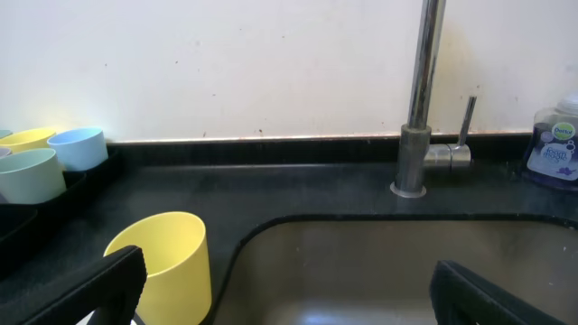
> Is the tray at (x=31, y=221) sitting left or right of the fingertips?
The tray at (x=31, y=221)? left.
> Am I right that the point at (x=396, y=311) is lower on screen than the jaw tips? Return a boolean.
True.
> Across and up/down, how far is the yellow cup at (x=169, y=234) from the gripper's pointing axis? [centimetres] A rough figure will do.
The alignment correction needed for the yellow cup at (x=169, y=234) in the gripper's own frame is 11 cm to the left and 11 cm down.
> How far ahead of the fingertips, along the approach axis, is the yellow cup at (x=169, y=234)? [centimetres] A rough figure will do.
14 cm ahead.
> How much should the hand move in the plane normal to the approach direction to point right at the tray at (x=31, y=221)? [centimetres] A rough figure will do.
To line the gripper up with the tray at (x=31, y=221) in its own frame, it should move 31 cm to the left and 15 cm down.
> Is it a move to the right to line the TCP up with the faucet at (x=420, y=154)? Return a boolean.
true
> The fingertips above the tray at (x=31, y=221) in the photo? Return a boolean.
False.
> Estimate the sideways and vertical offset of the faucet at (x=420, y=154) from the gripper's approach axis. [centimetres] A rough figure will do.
To center the faucet at (x=420, y=154) on the tool axis, the gripper moves 17 cm to the right and 10 cm down.
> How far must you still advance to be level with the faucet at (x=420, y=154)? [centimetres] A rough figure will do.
28 cm along the approach axis.
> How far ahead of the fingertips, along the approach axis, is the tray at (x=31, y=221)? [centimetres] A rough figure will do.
It's 20 cm.
